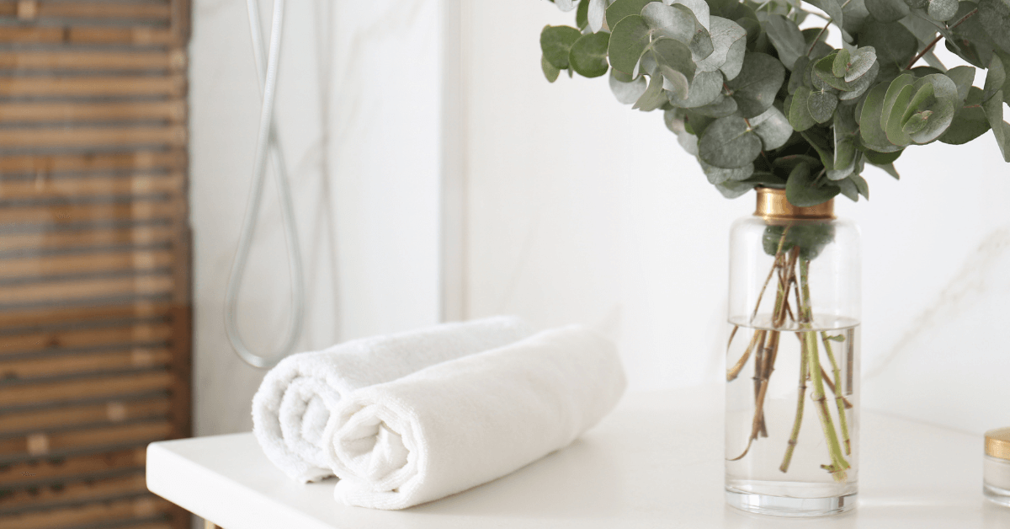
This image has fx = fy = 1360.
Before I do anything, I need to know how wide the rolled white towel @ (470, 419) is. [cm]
Around 10.0 cm across.
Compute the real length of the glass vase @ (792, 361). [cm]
I'd say 24.8 cm.
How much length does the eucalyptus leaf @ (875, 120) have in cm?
4.4 cm end to end.
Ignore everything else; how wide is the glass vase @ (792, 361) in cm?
About 10.0 cm, judging by the image.
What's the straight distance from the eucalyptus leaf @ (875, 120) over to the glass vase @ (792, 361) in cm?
approx 20.4 cm
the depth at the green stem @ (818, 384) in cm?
Roughly 103.9 cm.
